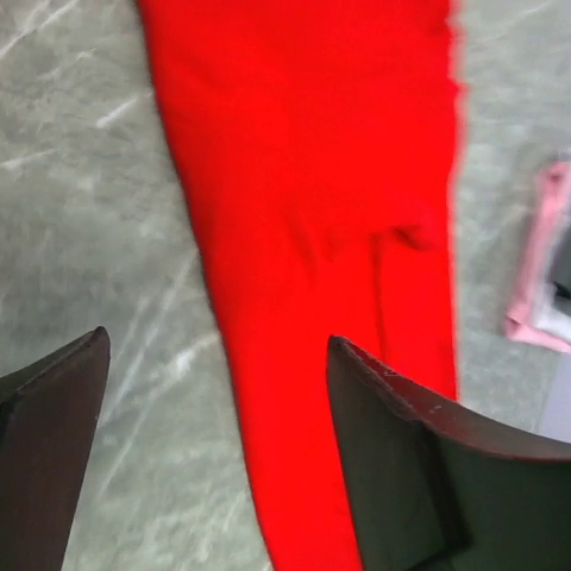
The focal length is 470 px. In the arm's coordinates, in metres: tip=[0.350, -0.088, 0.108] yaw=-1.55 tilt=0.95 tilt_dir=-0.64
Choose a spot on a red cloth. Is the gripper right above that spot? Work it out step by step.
Red cloth: pixel (309, 110)
Spot straight below the gripper: (93, 296)
Gap right in the picture ~ 0.128 m
Gap up in the picture ~ 0.098 m
Picture right, in the arm's axes = (cos(yaw), sin(yaw)) = (cos(-1.55), sin(-1.55)) = (0.021, -1.000)
Picture up, in the arm's axes = (-sin(yaw), cos(yaw)) = (1.000, 0.021)
Move = gap right * picture right + gap up * picture up = 0.128 * (0.021, -1.000) + 0.098 * (1.000, 0.021) = (0.101, -0.126) m
Target = tip + move = (0.350, -0.088) + (0.101, -0.126) = (0.451, -0.214) m
Length of the move = sqrt(0.101**2 + (-0.126)**2) = 0.161 m
Lined up (within 0.02 m)? 0.161 >= 0.02, so no
